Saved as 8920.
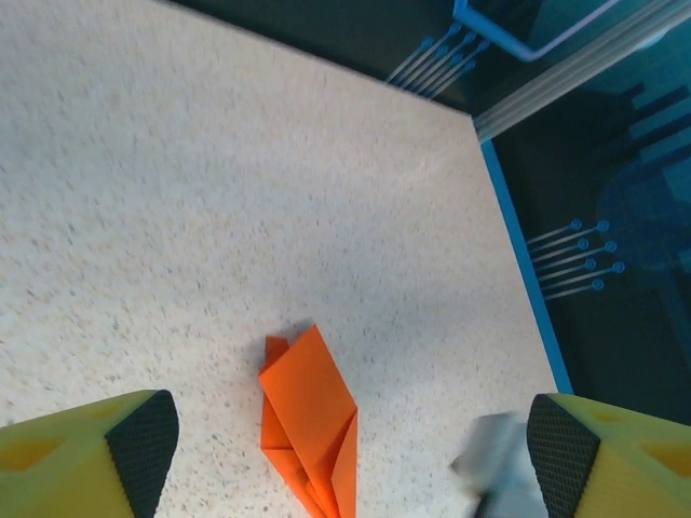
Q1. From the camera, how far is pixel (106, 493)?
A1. Approximately 6.8 cm.

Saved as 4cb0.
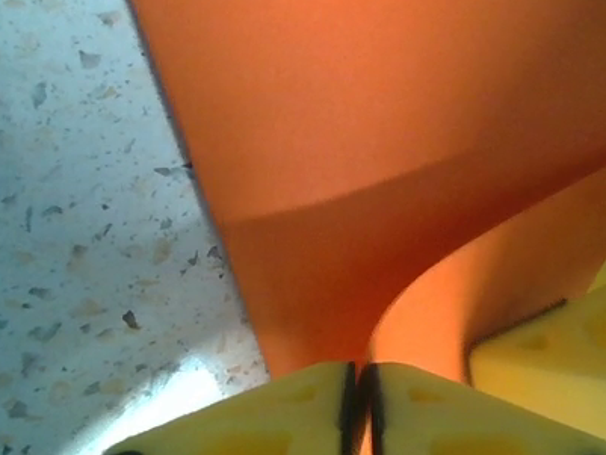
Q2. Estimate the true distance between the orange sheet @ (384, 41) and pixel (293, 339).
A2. Approximately 6.3 cm.

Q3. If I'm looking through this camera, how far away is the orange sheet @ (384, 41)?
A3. Approximately 11.7 cm.

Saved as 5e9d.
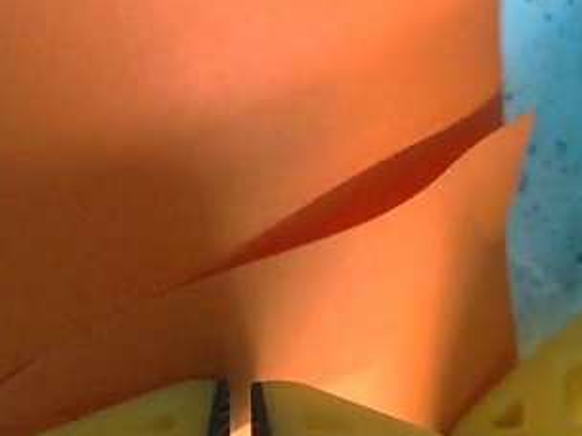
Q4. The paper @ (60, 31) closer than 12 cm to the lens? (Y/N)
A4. Y.

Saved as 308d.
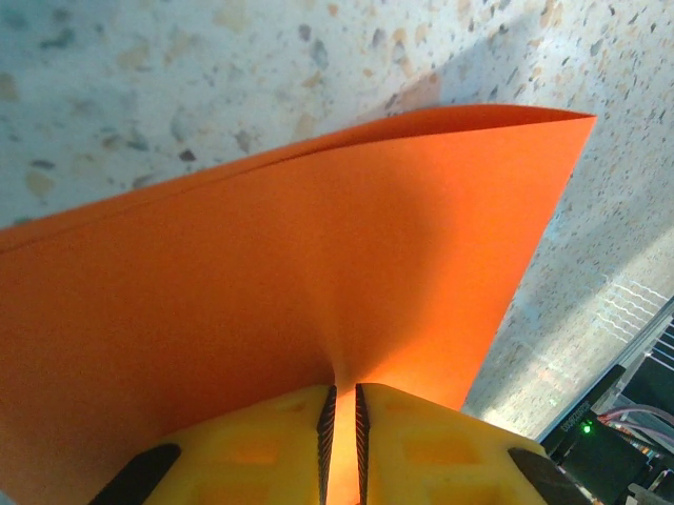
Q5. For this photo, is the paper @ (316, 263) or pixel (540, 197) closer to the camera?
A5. The paper @ (316, 263).

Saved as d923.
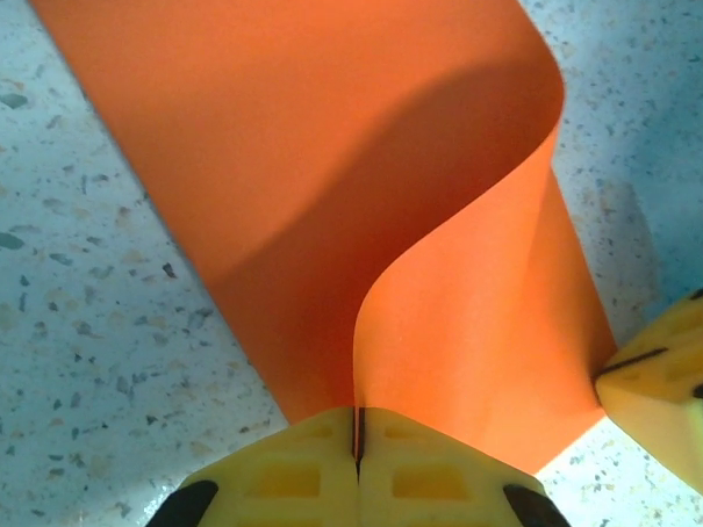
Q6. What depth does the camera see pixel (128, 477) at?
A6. Approximately 9.7 cm.

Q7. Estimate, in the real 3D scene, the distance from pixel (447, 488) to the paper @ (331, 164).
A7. Approximately 7.1 cm.

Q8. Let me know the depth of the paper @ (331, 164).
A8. Approximately 10.6 cm.

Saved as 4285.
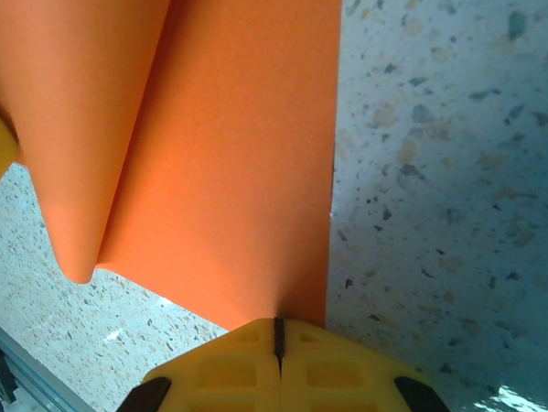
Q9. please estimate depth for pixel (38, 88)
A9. Approximately 7.1 cm.

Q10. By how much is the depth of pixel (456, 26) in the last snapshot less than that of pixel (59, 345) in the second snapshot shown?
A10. 4.8 cm.

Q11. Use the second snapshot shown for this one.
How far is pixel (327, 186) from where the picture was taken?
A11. Approximately 11.6 cm.

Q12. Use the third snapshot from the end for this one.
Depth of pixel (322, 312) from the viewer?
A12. Approximately 7.4 cm.

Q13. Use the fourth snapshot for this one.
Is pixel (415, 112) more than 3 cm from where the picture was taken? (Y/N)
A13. Y.

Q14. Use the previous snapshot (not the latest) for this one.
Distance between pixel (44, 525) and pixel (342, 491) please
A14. Approximately 7.4 cm.

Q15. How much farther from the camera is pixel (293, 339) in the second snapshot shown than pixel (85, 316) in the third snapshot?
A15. 3.9 cm.

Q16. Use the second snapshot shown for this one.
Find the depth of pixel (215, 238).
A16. Approximately 10.9 cm.

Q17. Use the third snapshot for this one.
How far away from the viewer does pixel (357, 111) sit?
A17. Approximately 9.4 cm.

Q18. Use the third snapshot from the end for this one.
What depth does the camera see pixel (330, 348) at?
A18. Approximately 8.1 cm.

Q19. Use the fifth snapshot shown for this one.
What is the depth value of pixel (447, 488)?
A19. Approximately 6.9 cm.

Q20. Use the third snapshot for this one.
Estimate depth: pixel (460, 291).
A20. Approximately 11.9 cm.

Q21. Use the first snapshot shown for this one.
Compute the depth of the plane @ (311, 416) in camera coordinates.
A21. Approximately 37.5 cm.

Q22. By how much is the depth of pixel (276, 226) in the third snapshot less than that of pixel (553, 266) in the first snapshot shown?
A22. 67.9 cm.

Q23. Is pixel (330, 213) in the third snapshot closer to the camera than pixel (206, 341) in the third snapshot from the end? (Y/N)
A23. N.

